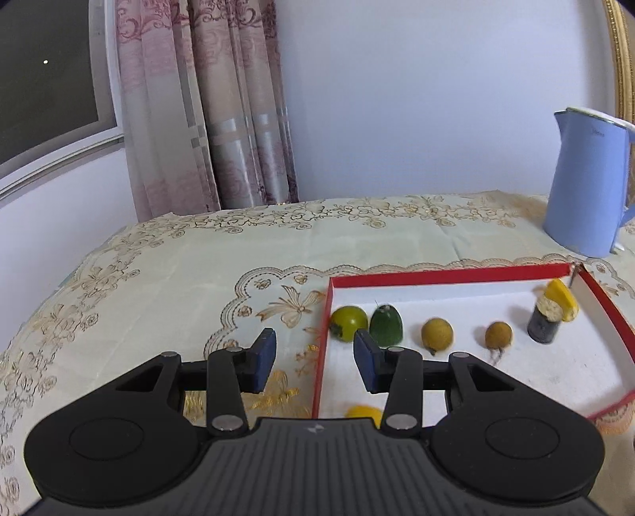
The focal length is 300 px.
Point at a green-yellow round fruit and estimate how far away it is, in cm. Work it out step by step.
Pixel: (347, 319)
Edges: (332, 334), (363, 310)
Size in pixels = √((363 - 332)² + (334 - 310)²) = 39 px
True size ≈ 3.5 cm
Distance from the camera = focal length · true size / size in pixels = 300 · 3.5 / 39 = 26.9 cm
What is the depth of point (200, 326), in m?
0.313
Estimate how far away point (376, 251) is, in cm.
40.9
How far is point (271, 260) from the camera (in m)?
0.417
